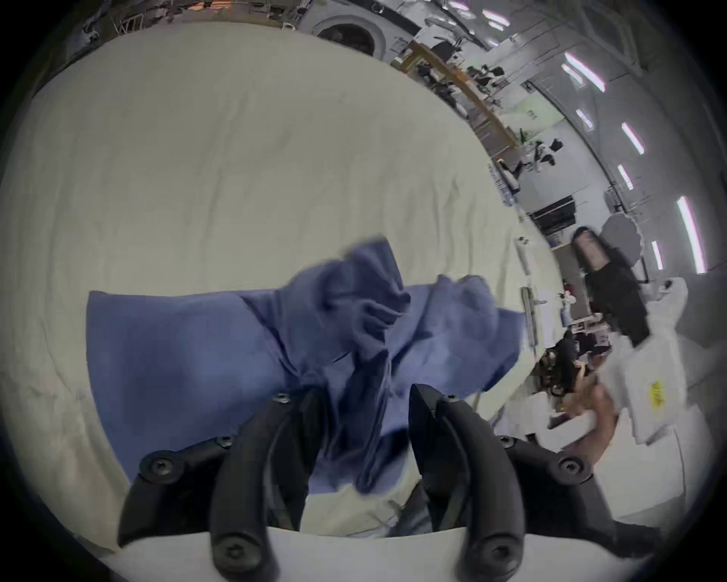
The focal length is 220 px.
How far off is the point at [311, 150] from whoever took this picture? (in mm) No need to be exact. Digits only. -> 208
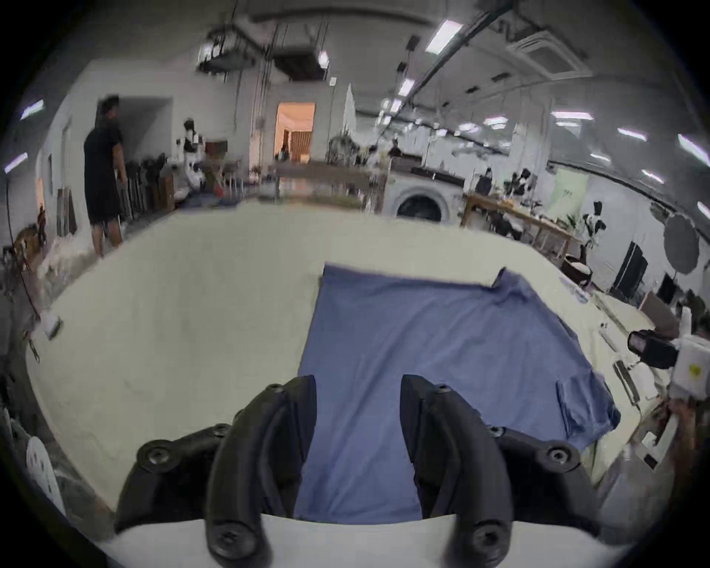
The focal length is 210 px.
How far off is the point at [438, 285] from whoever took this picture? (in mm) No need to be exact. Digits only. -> 484
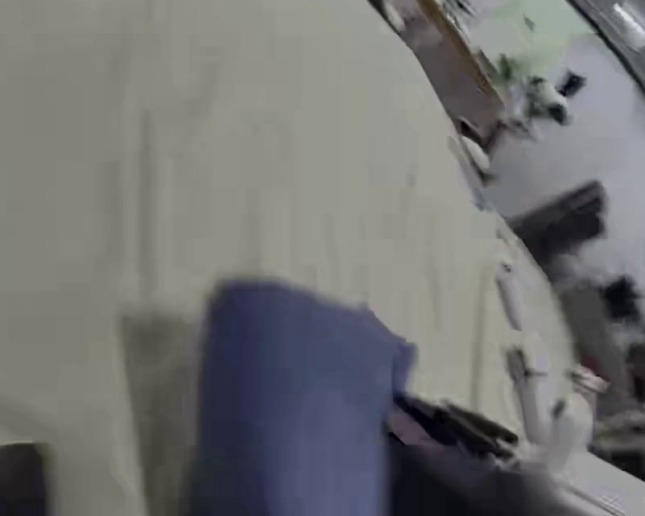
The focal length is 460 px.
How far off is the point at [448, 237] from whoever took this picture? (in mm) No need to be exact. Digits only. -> 624
